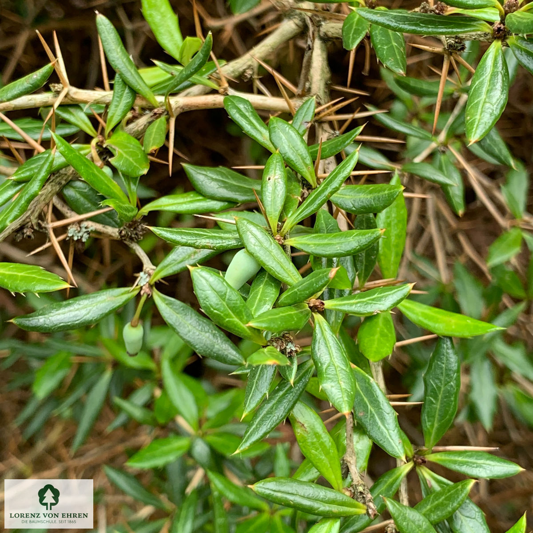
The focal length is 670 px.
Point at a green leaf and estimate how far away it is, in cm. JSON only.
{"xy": [422, 22], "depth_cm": 19.8}
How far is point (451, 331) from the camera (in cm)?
22.3
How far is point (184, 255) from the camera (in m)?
0.22
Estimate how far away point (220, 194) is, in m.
0.23
